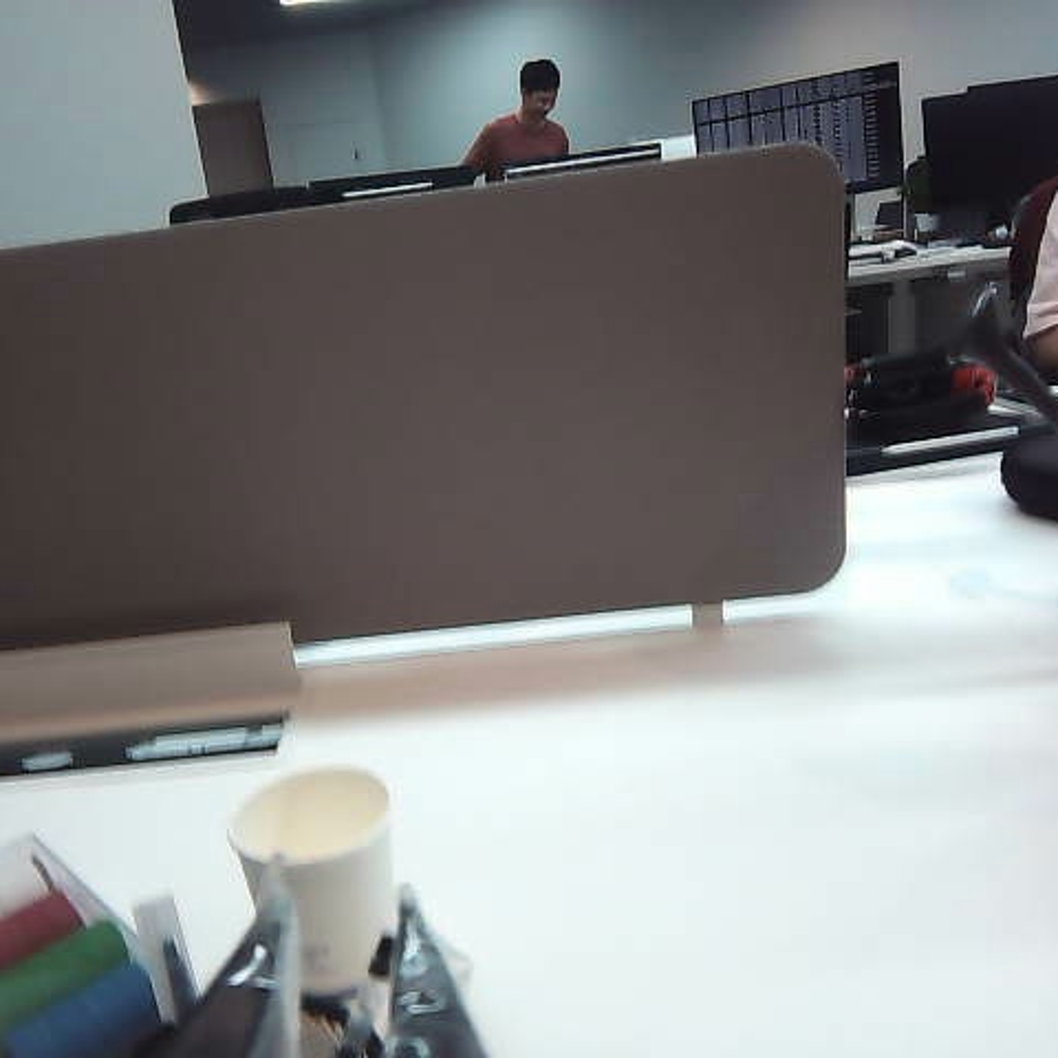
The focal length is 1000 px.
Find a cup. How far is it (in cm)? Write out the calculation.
Pixel: (325, 816)
Edges: (292, 777), (367, 963)
Size in the image = √((367 - 292)² + (963 - 777)²) = 201 px
Actual size ≈ 8.7 cm
Depth = focal length × actual size / size in the image = 1000 × 8.7 / 201 = 43.3 cm
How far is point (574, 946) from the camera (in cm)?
46.0
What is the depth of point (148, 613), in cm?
78.2
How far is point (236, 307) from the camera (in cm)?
70.3
